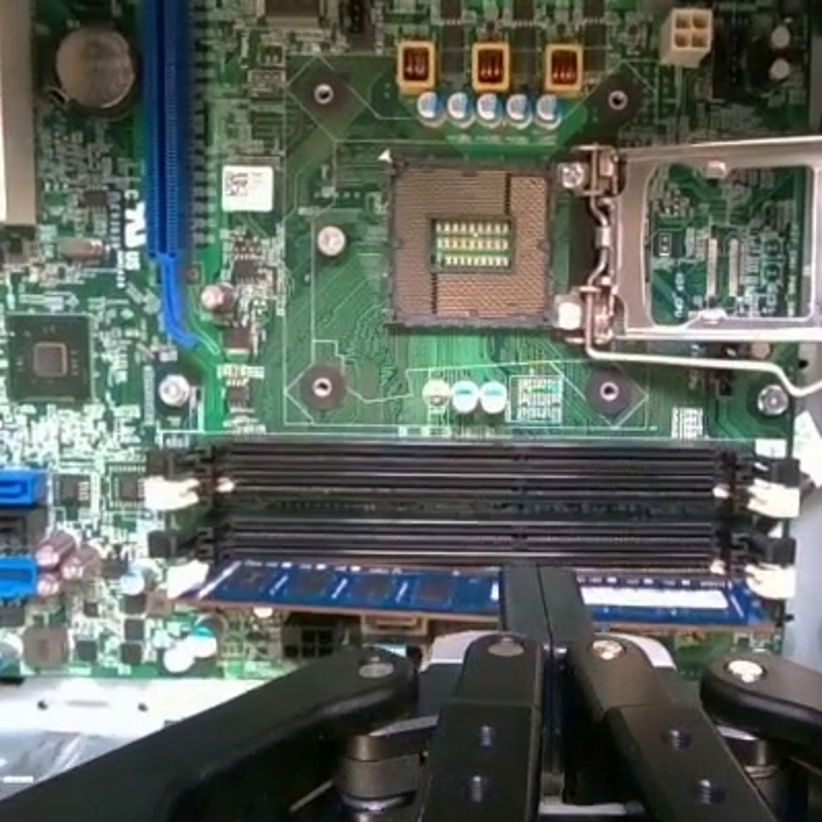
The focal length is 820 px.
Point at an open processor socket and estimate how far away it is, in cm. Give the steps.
Location: (476, 252)
Opposite edges: (392, 245), (549, 245)
Apparent span = 549 - 392 = 157 px
True span ≈ 4.0 cm
Depth = focal length * true span / apparent span = 820 * 4.0 / 157 = 20.9 cm
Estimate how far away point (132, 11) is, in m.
0.202
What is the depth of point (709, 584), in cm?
20.4
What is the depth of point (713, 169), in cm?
20.1
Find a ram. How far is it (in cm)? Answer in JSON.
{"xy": [375, 588], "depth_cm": 19.9}
